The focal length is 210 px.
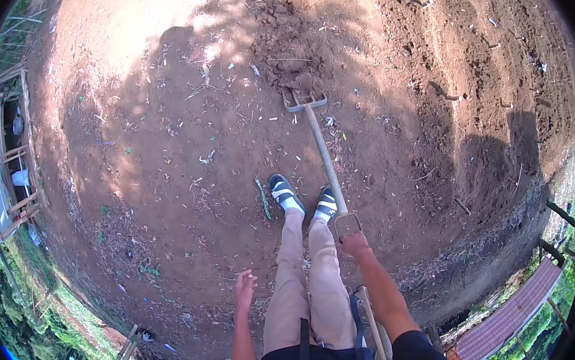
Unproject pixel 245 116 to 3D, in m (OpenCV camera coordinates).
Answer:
(-0.208, -0.316, 1.005)

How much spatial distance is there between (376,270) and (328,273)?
0.193 meters

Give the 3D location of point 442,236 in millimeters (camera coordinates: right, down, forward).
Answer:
(1090, 388, 1140)

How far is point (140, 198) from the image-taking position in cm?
110.1

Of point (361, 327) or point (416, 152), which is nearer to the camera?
point (361, 327)

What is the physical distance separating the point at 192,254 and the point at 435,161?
1583 millimetres

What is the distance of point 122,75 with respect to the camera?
0.868m

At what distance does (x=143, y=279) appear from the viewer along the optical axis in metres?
1.368

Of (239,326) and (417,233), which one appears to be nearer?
(239,326)

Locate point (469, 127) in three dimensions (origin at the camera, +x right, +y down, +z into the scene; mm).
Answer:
(1137, -330, 917)

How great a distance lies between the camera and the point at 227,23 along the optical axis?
84.6 cm

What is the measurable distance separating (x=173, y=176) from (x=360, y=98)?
1.088m

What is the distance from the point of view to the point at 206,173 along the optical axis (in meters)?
1.089

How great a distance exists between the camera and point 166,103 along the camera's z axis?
0.969 metres

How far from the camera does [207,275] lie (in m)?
1.290

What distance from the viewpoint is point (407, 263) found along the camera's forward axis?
4.216ft

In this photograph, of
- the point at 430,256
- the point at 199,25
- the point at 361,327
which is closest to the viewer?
the point at 361,327

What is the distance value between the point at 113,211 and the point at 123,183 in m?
0.338

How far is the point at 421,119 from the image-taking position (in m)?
0.900

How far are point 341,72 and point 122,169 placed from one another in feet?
4.556

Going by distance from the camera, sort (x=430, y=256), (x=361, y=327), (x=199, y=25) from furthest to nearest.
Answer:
1. (x=430, y=256)
2. (x=199, y=25)
3. (x=361, y=327)

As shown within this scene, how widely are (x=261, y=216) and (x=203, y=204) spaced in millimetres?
350
